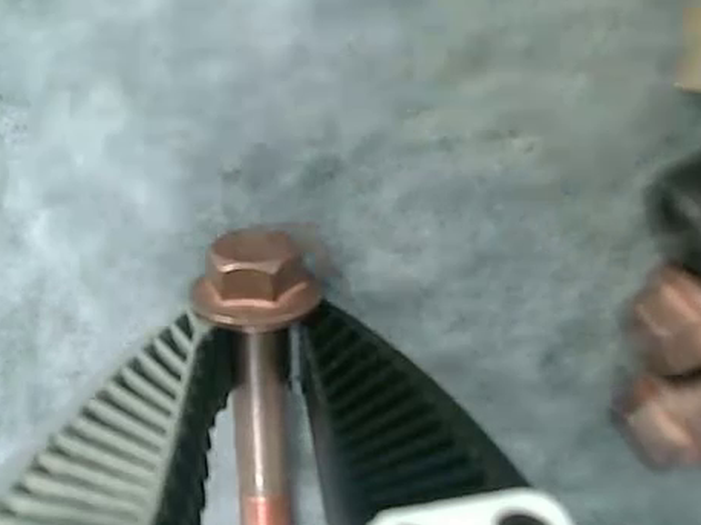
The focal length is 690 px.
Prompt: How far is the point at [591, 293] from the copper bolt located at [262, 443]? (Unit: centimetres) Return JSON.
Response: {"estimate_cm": 6.7}

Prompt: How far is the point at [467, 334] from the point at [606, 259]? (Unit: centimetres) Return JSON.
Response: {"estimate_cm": 2.9}

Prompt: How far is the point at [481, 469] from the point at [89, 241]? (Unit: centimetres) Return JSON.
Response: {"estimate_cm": 7.8}

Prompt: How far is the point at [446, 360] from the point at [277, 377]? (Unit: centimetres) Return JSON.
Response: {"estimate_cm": 3.5}

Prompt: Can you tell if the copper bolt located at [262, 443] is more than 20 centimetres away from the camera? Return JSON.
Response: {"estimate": false}

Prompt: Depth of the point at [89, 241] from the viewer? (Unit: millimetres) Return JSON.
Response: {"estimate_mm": 123}

